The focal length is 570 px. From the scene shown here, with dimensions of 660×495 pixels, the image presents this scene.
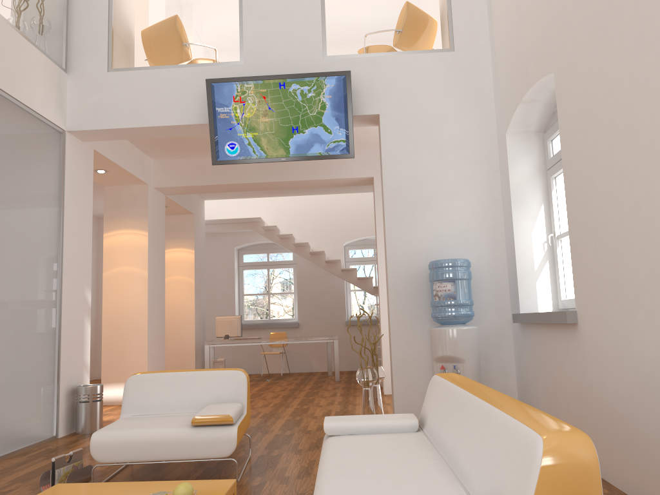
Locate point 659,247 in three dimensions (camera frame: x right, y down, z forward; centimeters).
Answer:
(153, 0, 265)

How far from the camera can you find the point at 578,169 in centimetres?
356

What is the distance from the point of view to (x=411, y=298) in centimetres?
536

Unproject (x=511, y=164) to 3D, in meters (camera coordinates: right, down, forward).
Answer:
(1.64, -0.75, 5.17)

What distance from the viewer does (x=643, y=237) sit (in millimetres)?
2788

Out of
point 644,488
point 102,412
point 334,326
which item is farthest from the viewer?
point 334,326

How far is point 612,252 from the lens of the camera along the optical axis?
3134mm

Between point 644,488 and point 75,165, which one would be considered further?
point 75,165

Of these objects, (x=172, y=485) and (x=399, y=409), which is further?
(x=399, y=409)

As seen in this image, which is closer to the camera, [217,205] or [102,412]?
[102,412]

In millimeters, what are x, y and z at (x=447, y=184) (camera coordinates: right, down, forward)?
(1128, -603, 5482)

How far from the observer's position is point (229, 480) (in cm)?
309

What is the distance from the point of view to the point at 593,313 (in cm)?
343

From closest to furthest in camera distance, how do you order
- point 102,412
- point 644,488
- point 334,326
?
point 644,488 → point 102,412 → point 334,326

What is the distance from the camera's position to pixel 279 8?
19.1ft

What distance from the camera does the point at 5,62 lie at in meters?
4.79

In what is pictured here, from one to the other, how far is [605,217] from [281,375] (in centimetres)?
837

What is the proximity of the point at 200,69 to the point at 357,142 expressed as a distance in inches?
103

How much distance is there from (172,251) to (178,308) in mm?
1011

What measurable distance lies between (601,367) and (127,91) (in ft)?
16.2

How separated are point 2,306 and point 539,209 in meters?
4.63

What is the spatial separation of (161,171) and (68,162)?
8.03 ft

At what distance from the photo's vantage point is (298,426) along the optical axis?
18.1 feet
